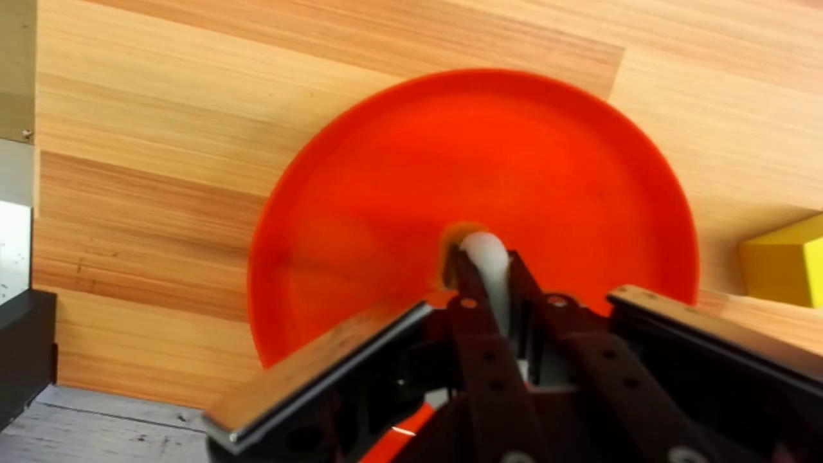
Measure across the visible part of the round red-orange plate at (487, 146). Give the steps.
Actual span ≈ 16.6 cm
Edges: (255, 234), (671, 172)
Span in the image = √((671 - 255)² + (234 - 172)²) = 421 px
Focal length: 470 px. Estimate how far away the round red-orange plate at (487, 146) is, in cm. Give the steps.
Depth = focal length · actual span / span in the image = 470 · 16.6 / 421 = 18.5 cm
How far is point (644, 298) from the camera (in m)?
0.13
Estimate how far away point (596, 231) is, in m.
0.21
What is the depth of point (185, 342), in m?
0.22
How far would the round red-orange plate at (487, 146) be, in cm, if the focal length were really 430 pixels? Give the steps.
Depth = focal length · actual span / span in the image = 430 · 16.6 / 421 = 17.0 cm
